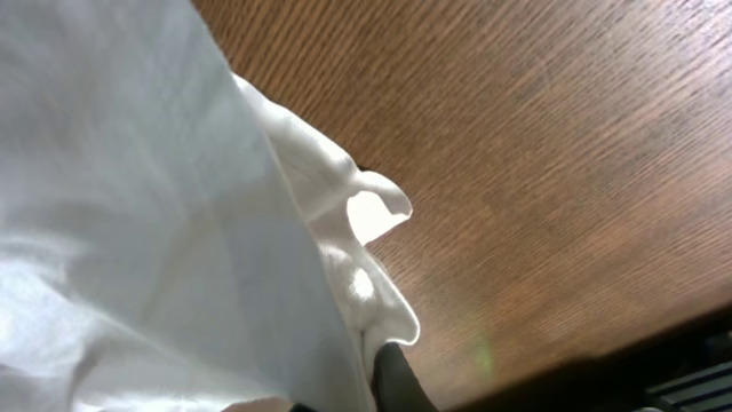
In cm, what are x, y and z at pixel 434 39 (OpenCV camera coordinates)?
(2.1, -4.9, 10.9)

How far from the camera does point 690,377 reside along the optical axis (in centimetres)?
18.6

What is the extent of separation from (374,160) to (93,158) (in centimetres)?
10.8

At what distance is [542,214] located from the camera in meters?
0.149

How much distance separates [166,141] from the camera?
0.442 feet

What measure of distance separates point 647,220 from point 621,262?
1.01 inches

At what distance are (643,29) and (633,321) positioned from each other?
0.153 metres

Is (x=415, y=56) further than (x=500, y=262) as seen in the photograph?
No

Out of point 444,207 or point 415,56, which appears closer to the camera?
point 415,56

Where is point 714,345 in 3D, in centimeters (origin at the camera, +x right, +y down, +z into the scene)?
(17.5, 7.0, 18.3)

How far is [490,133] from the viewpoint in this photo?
12.7cm

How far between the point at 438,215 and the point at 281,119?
0.238 ft

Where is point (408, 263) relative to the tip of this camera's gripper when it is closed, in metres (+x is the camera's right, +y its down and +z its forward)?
(0.022, -0.007, 0.078)

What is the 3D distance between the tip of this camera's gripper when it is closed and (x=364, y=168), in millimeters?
66

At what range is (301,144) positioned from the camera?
130 mm

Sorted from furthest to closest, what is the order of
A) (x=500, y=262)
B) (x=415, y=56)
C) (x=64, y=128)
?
(x=500, y=262)
(x=64, y=128)
(x=415, y=56)

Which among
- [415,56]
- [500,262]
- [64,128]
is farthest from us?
[500,262]

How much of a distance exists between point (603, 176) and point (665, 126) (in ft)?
0.079

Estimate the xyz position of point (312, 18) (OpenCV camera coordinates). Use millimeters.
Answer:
(-15, -54, 108)

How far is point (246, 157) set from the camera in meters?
0.133

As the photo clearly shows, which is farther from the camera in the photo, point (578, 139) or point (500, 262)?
point (500, 262)

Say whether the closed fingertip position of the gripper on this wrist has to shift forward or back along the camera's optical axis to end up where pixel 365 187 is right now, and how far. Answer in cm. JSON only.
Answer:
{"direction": "forward", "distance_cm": 4.6}

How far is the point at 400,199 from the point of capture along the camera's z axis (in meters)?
0.147

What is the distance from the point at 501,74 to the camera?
0.114 meters

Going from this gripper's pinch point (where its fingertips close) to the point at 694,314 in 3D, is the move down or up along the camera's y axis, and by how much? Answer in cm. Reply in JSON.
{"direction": "down", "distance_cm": 2.0}

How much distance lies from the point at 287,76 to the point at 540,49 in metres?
0.078

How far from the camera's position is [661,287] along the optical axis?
0.174 meters
